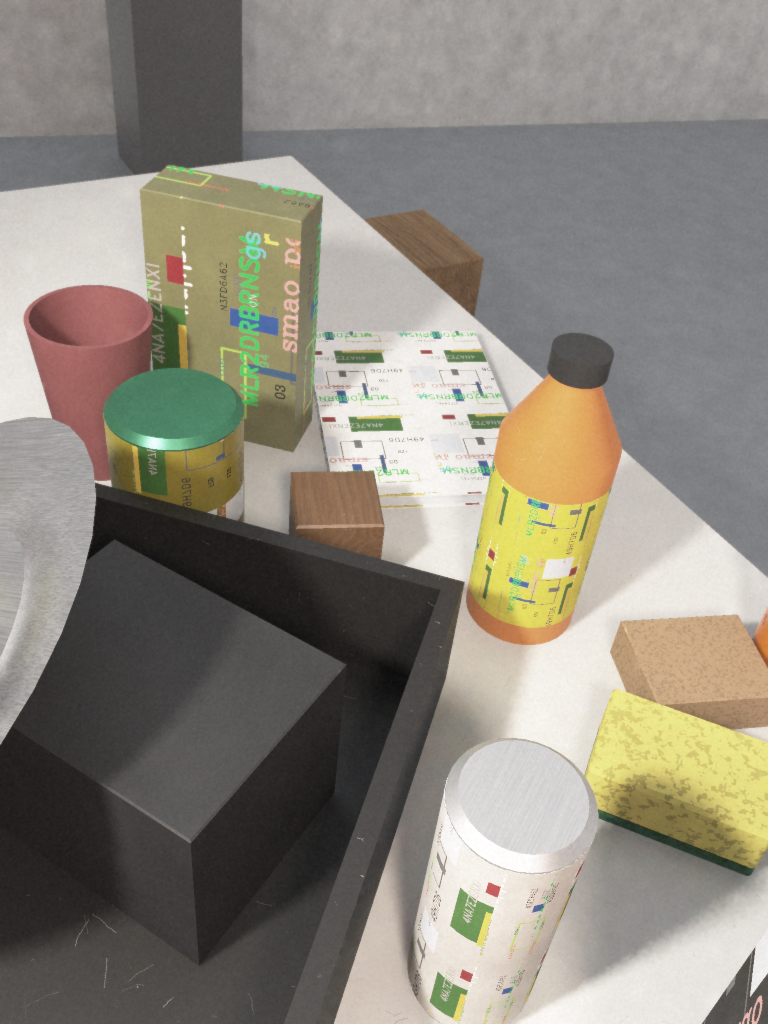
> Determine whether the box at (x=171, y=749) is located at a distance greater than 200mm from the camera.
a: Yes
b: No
a: Yes
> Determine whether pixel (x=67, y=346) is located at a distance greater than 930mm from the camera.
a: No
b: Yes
a: No
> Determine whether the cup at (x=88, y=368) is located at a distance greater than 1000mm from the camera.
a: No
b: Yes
a: No
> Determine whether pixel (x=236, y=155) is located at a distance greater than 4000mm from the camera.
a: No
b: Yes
a: No
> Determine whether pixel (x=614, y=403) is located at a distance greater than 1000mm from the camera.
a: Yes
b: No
a: Yes
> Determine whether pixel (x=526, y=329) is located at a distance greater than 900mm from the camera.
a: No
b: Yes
b: Yes
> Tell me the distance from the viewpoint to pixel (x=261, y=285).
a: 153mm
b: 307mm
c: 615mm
c: 615mm
